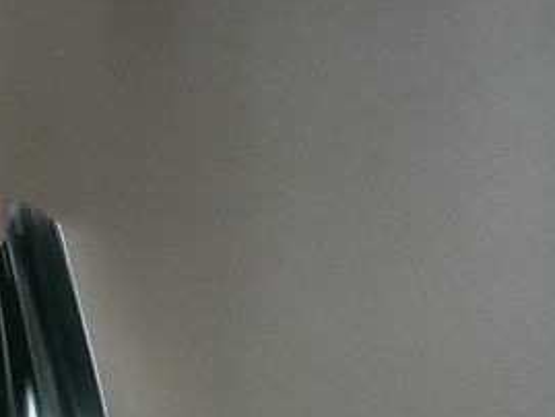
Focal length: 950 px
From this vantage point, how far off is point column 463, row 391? 13.0 in
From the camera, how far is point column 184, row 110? 13.0 in
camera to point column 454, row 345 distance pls 13.0 in
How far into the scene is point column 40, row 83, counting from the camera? 12.8 in
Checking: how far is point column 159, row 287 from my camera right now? 12.7 in
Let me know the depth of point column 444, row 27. 13.4 in
